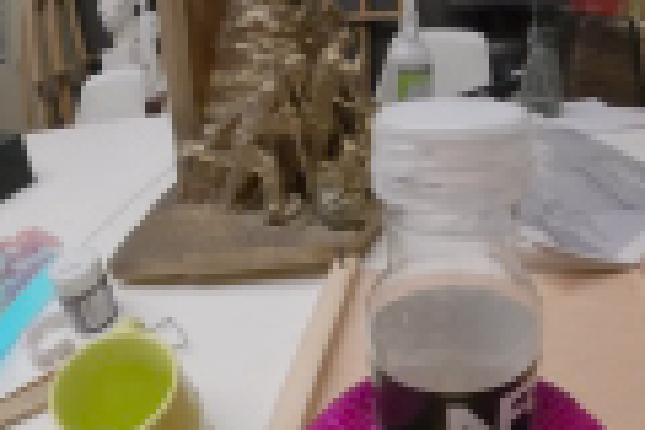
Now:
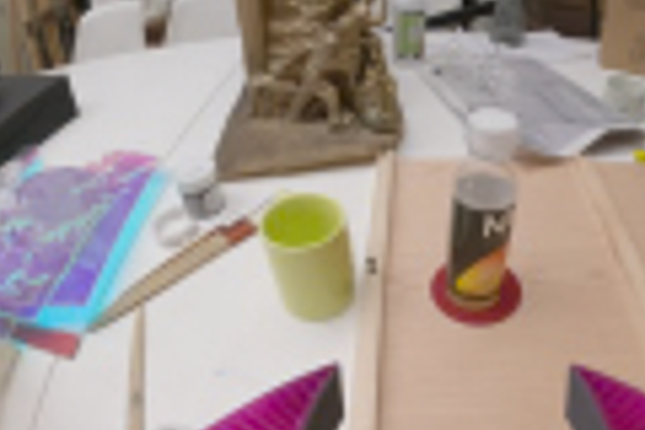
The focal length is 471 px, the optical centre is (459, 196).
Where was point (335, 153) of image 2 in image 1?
[267, 257]
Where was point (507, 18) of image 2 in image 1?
[540, 82]
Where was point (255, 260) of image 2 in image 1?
hidden
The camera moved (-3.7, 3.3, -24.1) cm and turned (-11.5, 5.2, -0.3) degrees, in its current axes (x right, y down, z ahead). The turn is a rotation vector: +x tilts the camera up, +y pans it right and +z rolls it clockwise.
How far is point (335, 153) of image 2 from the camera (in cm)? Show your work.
Same point in image 1: (267, 257)
Lens distortion: too large to triangulate
Estimated depth ≈ 60.8 cm
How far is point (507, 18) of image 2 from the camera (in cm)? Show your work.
Same point in image 1: (540, 82)
Lens distortion: too large to triangulate
Estimated depth ≈ 106.2 cm
